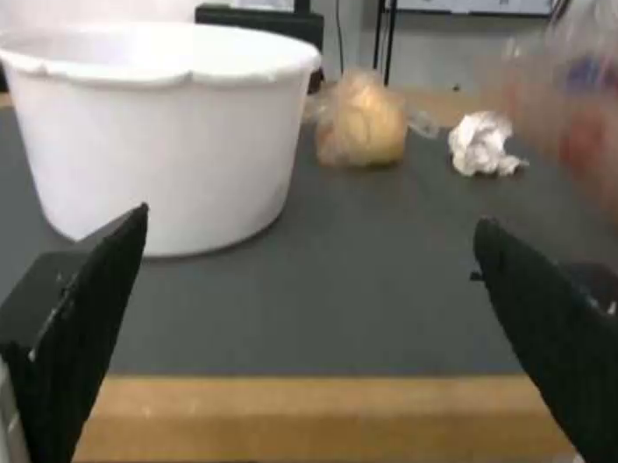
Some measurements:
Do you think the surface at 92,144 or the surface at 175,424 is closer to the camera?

The surface at 175,424

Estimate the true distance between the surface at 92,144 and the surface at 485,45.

3.3 m

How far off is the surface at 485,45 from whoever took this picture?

3.1 m

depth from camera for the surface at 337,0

2.6 m

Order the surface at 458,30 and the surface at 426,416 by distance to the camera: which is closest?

The surface at 426,416

